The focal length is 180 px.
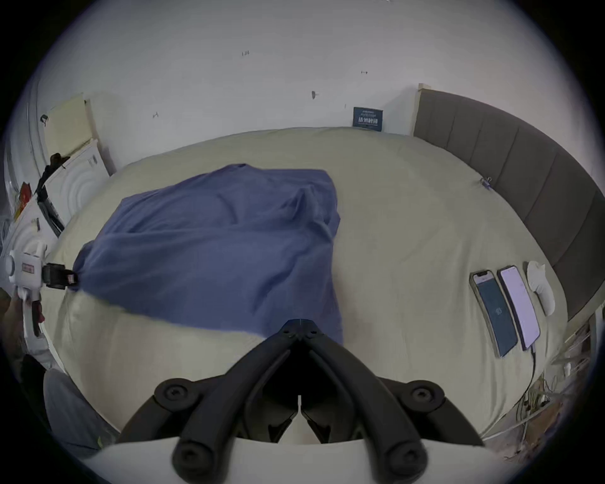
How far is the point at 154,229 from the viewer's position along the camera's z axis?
0.867ft

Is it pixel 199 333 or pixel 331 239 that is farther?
pixel 331 239

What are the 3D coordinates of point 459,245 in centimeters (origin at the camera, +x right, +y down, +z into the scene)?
(27.1, 0.5, 23.1)

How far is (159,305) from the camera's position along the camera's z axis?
0.17m

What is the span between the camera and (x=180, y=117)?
732 millimetres

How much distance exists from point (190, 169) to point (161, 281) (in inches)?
17.37

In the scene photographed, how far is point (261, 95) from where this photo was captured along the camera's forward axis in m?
0.72

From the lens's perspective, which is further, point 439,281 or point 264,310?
point 439,281

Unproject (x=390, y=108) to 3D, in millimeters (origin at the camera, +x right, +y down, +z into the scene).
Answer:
(505, -771, 762)

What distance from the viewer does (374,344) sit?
6.19 inches

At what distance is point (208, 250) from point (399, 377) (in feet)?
0.91

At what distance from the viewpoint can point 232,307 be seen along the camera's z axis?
7.11 inches

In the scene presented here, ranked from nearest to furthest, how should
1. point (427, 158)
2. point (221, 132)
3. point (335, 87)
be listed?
point (427, 158) < point (335, 87) < point (221, 132)

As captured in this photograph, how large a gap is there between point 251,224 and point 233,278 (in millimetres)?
88

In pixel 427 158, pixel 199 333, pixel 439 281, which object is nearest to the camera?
pixel 199 333

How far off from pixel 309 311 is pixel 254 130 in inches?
39.42

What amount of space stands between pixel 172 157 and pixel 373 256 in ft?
3.15

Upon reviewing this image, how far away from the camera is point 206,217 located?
287mm

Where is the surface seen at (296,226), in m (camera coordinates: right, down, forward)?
(-0.009, -0.024, 0.262)

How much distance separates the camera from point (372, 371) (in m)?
0.14

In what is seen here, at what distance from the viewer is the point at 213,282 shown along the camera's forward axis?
0.20 meters

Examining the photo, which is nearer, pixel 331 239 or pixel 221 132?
pixel 331 239

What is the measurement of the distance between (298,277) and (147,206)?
420 millimetres
